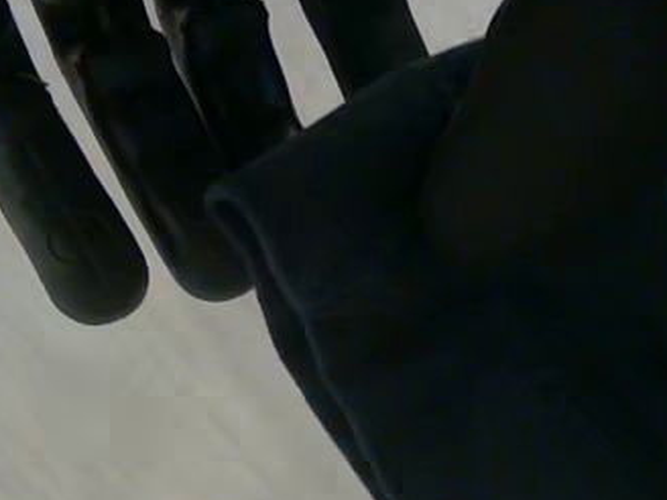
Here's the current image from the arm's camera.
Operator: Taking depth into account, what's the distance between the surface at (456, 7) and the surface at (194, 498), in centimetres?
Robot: 45.7 centimetres.
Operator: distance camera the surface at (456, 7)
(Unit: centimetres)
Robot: 69.4 centimetres.
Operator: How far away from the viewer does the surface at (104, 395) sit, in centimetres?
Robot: 57.7 centimetres.
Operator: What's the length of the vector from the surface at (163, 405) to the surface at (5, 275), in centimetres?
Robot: 14.9 centimetres.
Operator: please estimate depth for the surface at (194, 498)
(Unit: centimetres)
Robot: 58.5 centimetres.
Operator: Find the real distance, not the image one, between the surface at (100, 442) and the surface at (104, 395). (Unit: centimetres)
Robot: 3.4 centimetres.
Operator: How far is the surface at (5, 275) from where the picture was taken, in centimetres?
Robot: 57.0 centimetres.
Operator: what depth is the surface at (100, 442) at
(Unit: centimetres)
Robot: 57.3 centimetres.
